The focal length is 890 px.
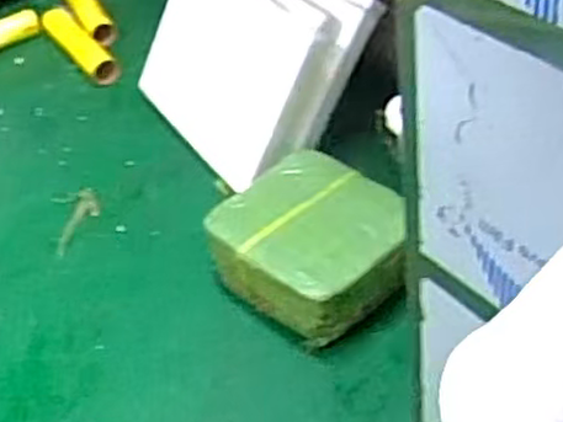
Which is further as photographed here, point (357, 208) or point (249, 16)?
point (249, 16)

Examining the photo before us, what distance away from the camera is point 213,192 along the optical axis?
2324mm

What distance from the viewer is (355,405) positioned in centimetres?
179.8

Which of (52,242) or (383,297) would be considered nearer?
(383,297)

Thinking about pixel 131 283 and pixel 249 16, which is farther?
pixel 249 16

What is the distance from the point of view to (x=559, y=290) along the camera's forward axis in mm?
298

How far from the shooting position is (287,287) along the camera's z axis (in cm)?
181.1

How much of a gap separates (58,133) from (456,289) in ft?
5.662

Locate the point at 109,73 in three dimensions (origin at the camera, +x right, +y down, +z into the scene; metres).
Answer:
(-0.548, -0.439, 2.800)

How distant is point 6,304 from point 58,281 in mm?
130

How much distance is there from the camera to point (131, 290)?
6.796 feet

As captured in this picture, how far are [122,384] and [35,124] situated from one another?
1.098m

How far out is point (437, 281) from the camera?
1189 millimetres

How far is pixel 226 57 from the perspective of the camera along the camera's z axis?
2407 mm

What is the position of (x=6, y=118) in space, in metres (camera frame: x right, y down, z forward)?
(-0.847, -0.285, 2.713)

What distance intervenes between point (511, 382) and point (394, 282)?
1559 millimetres

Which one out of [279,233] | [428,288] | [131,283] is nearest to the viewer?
[428,288]

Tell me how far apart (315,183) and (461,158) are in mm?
1034

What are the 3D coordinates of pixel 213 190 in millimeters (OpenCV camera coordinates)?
(-177, -55, 2320)

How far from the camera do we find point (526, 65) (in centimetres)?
85.4

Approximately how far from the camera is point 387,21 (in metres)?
2.182

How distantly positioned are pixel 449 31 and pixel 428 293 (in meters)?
0.435

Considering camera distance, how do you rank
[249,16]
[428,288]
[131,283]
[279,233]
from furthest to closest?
[249,16]
[131,283]
[279,233]
[428,288]
